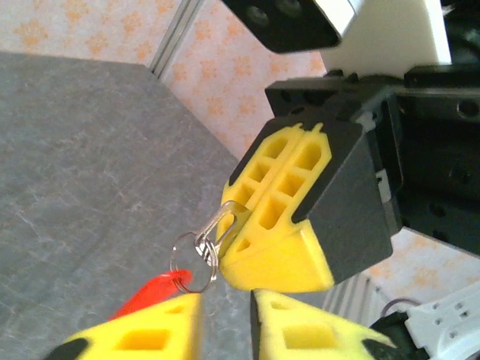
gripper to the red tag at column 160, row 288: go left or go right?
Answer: Left.
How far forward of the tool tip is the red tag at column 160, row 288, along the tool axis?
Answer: ~22 mm.
